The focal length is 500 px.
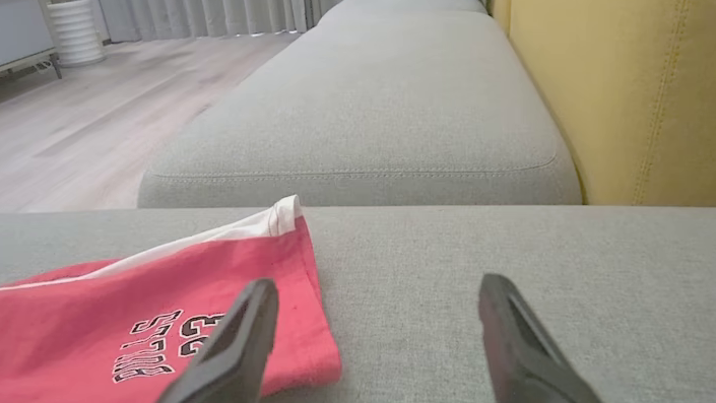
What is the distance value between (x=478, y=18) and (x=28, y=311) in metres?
1.327

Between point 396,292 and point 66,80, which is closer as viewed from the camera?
point 396,292

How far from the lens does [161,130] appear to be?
1919mm

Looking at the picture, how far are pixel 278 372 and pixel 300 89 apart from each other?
623 mm

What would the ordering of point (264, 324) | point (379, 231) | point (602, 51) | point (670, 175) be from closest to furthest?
point (264, 324), point (379, 231), point (670, 175), point (602, 51)

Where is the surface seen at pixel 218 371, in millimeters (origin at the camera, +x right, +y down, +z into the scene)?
(-23, 28, 81)

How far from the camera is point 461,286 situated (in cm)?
29.3

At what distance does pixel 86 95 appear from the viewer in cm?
253.0

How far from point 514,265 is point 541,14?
75.6 centimetres

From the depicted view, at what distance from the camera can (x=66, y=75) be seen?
3.036 metres

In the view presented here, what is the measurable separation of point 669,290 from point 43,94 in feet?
9.934

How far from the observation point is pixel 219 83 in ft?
8.207

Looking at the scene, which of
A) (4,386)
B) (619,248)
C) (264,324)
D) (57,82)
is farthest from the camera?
(57,82)

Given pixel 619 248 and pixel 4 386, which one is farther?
pixel 619 248

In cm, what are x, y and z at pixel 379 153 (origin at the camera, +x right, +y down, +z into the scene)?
(2.5, -5.5, 60.0)

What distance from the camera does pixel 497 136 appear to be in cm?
61.4

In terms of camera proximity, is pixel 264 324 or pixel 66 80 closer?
pixel 264 324

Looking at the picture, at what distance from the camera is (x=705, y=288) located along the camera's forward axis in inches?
10.88

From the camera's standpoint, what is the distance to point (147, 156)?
168.8cm

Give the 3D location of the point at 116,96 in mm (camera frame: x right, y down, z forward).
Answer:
(-1157, -496, 2478)

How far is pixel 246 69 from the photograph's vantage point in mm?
2744

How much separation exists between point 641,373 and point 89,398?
0.247 meters

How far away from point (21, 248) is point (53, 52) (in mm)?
3060
